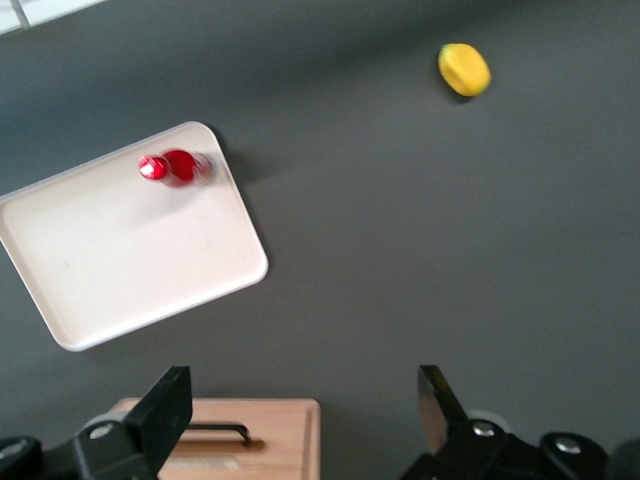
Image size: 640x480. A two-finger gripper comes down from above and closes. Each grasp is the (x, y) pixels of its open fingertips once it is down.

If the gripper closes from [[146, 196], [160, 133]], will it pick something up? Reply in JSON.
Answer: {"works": true}

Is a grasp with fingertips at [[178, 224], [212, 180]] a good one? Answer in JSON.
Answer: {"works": false, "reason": "misses"}

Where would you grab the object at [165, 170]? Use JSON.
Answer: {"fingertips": [[152, 197], [184, 145]]}

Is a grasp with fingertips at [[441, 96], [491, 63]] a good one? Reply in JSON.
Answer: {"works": true}

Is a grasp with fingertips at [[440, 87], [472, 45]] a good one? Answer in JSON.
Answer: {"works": true}

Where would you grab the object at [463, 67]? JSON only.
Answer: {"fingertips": [[458, 41], [460, 102]]}

